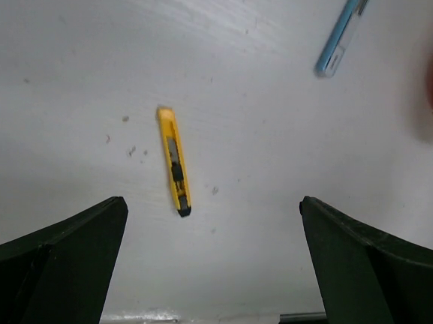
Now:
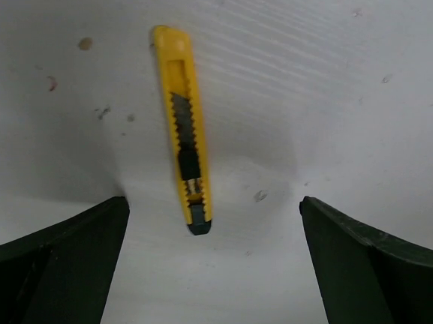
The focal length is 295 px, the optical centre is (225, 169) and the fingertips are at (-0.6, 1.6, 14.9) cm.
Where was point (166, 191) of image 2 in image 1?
[164, 192]
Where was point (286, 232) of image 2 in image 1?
[234, 211]
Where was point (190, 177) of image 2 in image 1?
[178, 179]
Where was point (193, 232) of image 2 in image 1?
[181, 215]
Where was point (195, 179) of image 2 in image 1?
[180, 181]
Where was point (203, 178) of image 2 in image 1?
[184, 181]
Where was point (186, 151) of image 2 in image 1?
[175, 166]
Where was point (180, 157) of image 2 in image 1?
[172, 170]
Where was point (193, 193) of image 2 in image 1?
[179, 190]
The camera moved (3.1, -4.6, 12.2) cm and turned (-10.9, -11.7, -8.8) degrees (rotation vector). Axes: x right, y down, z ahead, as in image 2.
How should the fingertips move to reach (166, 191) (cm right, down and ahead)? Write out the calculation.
In image 1: (164, 192)
Lens distortion: small
Corrected for the turn = (164, 192) rotated by (10.9, 11.7, 8.8) degrees = (226, 131)
Disparity in x = 226 - 166 = 60 px
Pixels from centre = 226 - 225 = 1 px
Depth = (focal length * move right - pixels from centre * move ahead) / disparity = (295 * 3.1 - 1 * 12.2) / 60 = (914.5 - 12.2) / 60 = 902.3 / 60 = 15.0 cm
Right of the camera = (x - centre x) * depth / focal length = (166 - 225) * 15.0 / 295 = -3.0 cm
Down from the camera = (y - centre y) * depth / focal length = (191 - 169) * 15.0 / 295 = 1.1 cm
From the fingertips = (right, down, depth) - fingertips = (-3.0, 1.1, 15.0) - (-0.6, 1.6, 14.9) = (-2.4, -0.5, 0.1) cm
If I closed now, would that point be between the fingertips? maybe
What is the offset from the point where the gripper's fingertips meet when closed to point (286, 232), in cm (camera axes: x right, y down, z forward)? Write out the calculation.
In image 1: (234, 211)
Lens distortion: small
Corrected for the turn = (234, 211) rotated by (10.9, 11.7, 8.8) degrees = (293, 161)
Disparity in y = 161 - 232 = -71 px
Pixels from centre = 161 - 169 = -8 px
Depth = (focal length * move down - pixels from centre * move ahead) / disparity = (295 * (-4.6) - (-8) * 12.2) / (-71) = (-1357 - (-97.6)) / (-71) = -1259.4 / (-71) = 17.7 cm
Right of the camera = (x - centre x) * depth / focal length = (286 - 225) * 17.7 / 295 = 3.7 cm
Down from the camera = (y - centre y) * depth / focal length = (232 - 169) * 17.7 / 295 = 3.8 cm
From the fingertips = (right, down, depth) - fingertips = (3.7, 3.8, 17.7) - (-0.6, 1.6, 14.9) = (4.3, 2.2, 2.8) cm
If I closed now, would that point be between the fingertips? no
